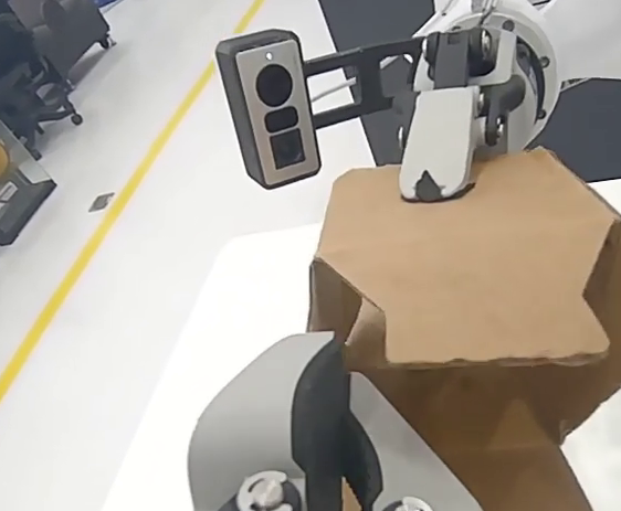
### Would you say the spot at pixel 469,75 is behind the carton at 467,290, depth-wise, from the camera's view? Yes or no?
Yes.

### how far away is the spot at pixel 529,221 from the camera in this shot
It's about 145 mm away.

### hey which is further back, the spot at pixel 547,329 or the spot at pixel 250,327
That would be the spot at pixel 250,327.

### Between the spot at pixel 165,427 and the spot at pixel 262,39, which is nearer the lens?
The spot at pixel 262,39.

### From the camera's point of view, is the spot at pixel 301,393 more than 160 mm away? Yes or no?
No.

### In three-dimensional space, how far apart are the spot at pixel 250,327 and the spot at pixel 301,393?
Just about 523 mm.

